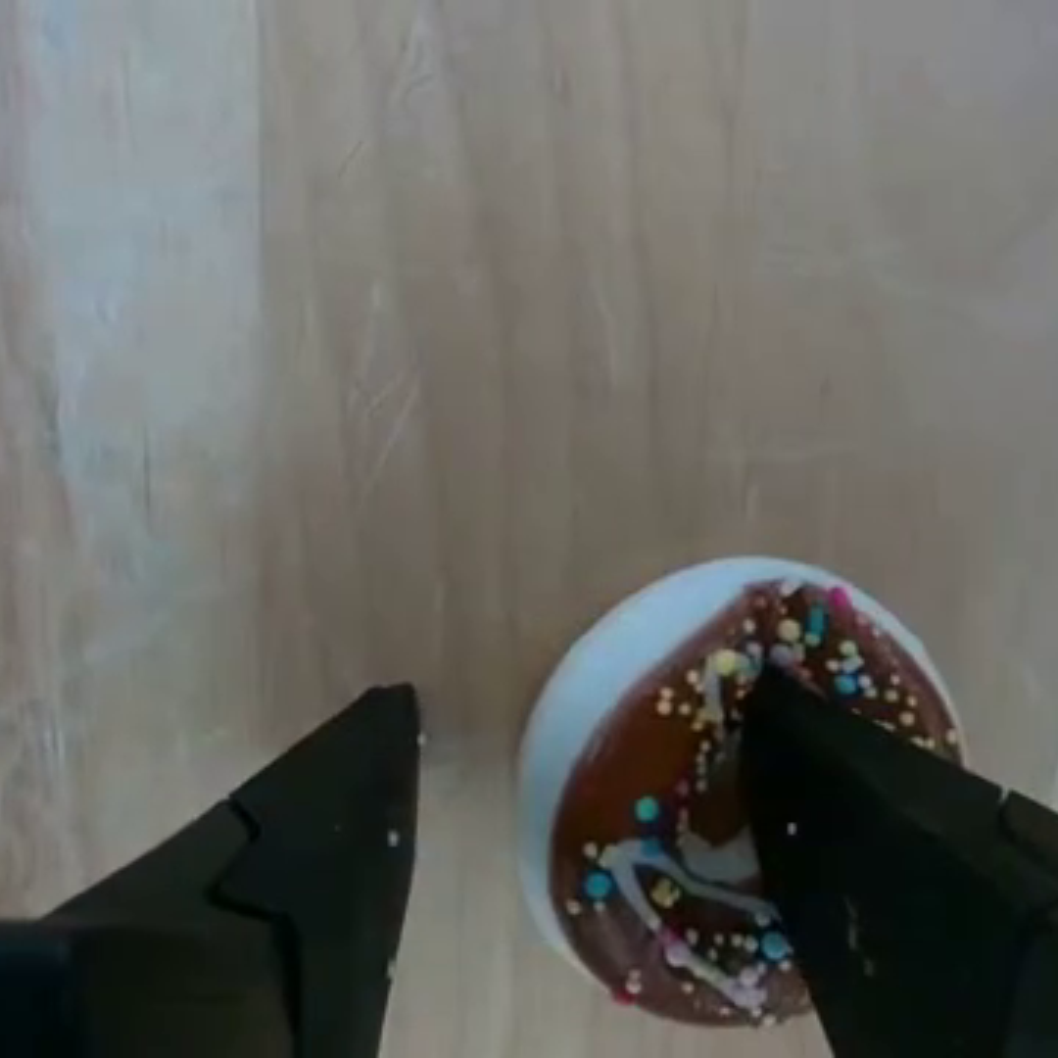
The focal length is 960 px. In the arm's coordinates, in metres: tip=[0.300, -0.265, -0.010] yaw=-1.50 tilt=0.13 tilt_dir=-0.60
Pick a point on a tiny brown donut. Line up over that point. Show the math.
Tiny brown donut: at (712, 809)
Spot straight below the gripper: (571, 703)
Offset right in the image: about 0.012 m
Offset up in the image: about -0.005 m
Image right, in the arm's axes = (cos(yaw), sin(yaw)) = (cos(-1.50), sin(-1.50)) = (0.071, -0.997)
Image up, in the arm's axes = (-sin(yaw), cos(yaw)) = (0.997, 0.071)
Move = offset right * image right + offset up * image up = 0.012 * (0.071, -0.997) + (-0.005) * (0.997, 0.071) = (-0.004, -0.012) m
New position = tip + move = (0.300, -0.265) + (-0.004, -0.012) = (0.296, -0.277) m
Distance to move = sqrt((-0.004)^2 + (-0.012)^2) = 0.013 m
Already lined up (within 0.02 m)? 0.013 < 0.02, so yes
